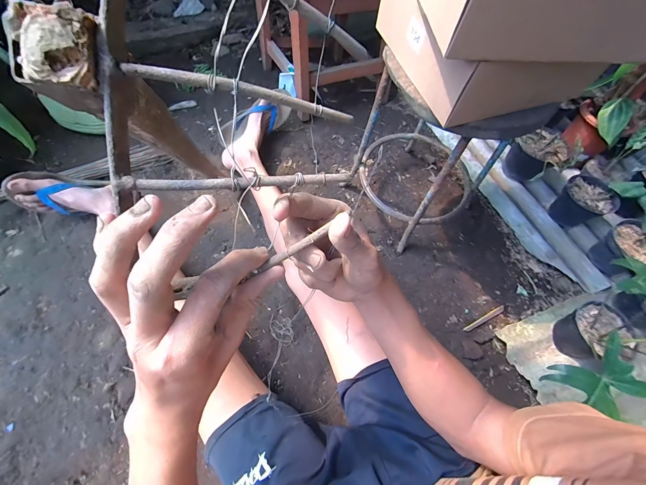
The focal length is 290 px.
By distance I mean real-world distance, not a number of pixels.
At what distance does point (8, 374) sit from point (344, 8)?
1363 mm

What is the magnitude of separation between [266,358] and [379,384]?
276 mm

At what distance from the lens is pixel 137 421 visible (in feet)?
0.66

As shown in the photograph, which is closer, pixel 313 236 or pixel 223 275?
pixel 223 275

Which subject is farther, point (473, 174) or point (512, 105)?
point (473, 174)

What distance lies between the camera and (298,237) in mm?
208

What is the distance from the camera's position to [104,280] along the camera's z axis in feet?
0.47

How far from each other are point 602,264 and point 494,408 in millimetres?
681

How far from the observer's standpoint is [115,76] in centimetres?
15.4

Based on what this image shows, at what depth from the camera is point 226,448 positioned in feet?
1.37

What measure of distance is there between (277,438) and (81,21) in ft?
1.61

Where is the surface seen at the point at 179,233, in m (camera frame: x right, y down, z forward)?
(-0.068, -0.004, 0.138)

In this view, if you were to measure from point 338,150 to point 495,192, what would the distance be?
0.49 meters

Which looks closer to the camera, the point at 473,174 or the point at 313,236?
the point at 313,236

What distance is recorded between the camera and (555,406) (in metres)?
0.31

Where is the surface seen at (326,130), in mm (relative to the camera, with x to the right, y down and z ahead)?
(12, -372, 968)

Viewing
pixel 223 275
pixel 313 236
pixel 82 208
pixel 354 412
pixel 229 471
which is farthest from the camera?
pixel 82 208

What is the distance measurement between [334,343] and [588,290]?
69.9cm

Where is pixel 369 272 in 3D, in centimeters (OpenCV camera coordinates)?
(3.8, 2.4, 23.6)

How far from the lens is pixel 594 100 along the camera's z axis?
838 mm

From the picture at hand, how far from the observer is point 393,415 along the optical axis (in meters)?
0.43

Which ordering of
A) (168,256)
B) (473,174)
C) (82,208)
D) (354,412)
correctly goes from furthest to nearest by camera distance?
(473,174) → (82,208) → (354,412) → (168,256)

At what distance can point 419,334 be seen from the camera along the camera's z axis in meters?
0.33
